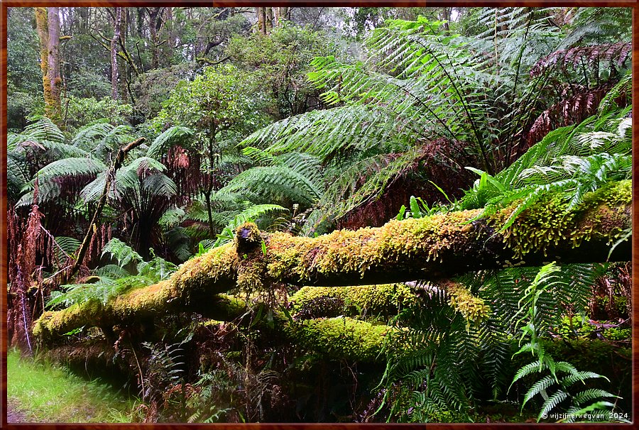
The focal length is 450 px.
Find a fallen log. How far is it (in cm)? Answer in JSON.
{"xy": [378, 257], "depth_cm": 236.4}
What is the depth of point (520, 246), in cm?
209.4
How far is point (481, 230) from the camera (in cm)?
215.9
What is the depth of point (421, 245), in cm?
227.8
